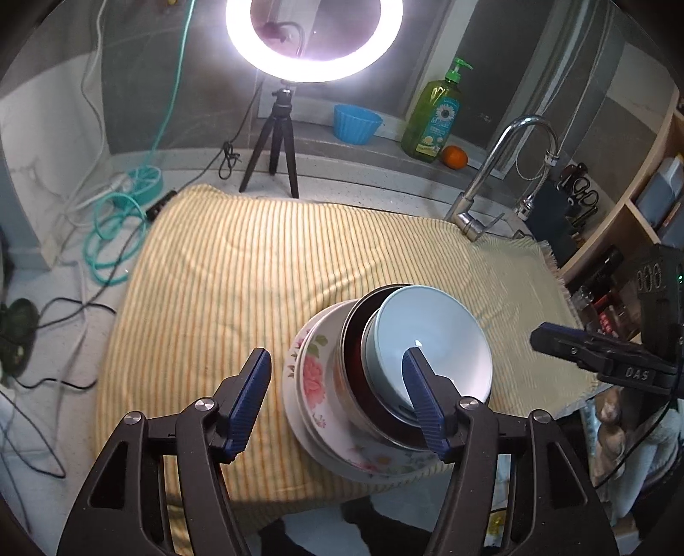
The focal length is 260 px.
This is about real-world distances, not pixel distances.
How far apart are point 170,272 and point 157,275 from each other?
0.062 ft

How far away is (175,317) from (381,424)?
23.9 centimetres

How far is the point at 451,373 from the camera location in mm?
172

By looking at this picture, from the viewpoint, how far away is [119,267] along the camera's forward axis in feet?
0.955

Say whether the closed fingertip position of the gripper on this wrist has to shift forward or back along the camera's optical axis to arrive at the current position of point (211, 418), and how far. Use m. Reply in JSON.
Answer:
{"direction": "back", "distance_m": 0.061}

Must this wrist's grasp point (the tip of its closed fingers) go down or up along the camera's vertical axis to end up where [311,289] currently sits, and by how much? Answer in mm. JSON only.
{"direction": "up", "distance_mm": 28}

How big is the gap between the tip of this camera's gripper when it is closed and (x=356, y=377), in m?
0.041

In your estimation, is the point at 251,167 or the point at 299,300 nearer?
the point at 299,300

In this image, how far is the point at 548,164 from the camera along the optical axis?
0.387 meters

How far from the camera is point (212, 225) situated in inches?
13.49

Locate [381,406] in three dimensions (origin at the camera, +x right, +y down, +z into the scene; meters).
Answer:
(0.027, 0.075, 0.148)

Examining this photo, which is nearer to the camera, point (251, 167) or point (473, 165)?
point (251, 167)

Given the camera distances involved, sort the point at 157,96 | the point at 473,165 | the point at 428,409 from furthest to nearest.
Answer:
the point at 473,165 > the point at 157,96 > the point at 428,409

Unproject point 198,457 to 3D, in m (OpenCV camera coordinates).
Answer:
(-0.037, 0.046, 0.051)

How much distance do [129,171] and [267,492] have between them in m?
0.598

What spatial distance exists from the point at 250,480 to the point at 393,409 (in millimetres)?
155

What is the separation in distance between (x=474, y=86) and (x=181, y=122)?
2.456 feet

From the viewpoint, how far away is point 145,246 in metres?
0.282

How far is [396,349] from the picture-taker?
168 millimetres

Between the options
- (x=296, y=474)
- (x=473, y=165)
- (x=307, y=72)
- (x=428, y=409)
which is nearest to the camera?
(x=428, y=409)

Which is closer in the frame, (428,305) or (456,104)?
(428,305)

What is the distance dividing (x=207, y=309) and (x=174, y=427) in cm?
22.6

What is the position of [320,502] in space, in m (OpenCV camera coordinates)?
(-0.016, 0.212, 0.188)

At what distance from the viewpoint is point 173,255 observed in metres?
0.294

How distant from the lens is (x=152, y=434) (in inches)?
2.31

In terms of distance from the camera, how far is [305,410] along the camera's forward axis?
186mm

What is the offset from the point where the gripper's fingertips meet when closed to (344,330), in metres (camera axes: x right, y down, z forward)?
(0.006, -0.001, 0.054)
